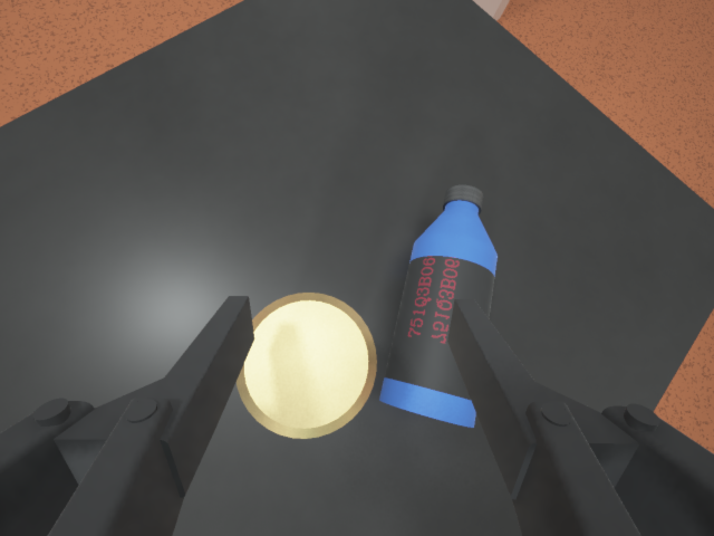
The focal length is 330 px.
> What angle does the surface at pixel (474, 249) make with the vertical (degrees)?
85
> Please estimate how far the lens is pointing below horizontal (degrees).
72
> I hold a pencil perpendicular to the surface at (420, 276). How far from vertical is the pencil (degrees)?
59
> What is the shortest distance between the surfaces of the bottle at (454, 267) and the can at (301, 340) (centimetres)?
2.6
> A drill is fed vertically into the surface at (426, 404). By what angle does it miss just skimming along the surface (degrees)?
70
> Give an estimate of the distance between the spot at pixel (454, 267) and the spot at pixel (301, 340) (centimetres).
13.1
